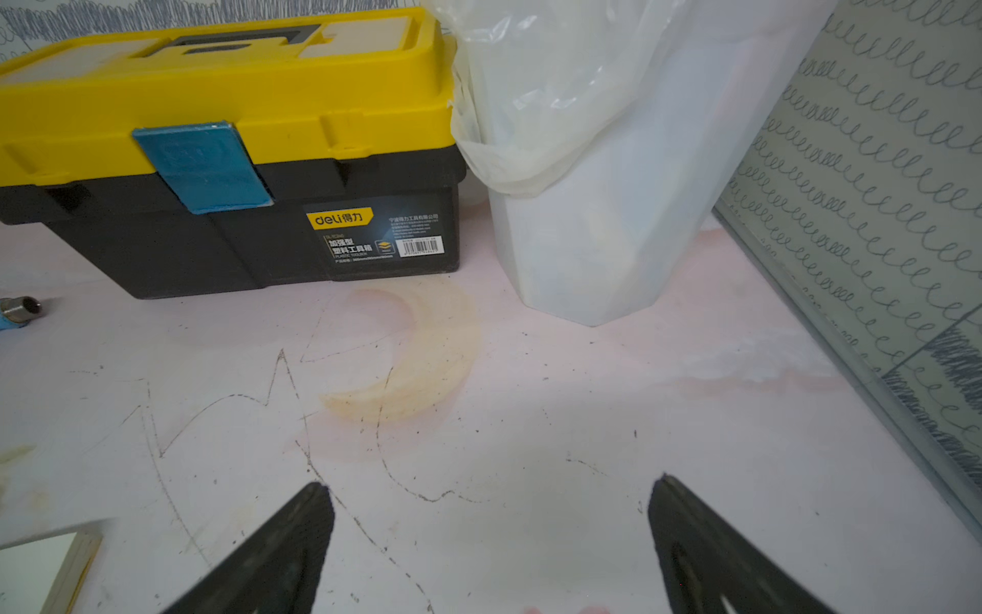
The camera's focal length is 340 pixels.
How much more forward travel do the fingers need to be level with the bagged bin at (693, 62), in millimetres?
The bagged bin at (693, 62): 109 mm.
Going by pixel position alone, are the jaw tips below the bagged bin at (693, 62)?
Yes.
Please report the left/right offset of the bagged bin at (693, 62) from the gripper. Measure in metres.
0.086 m to the right.
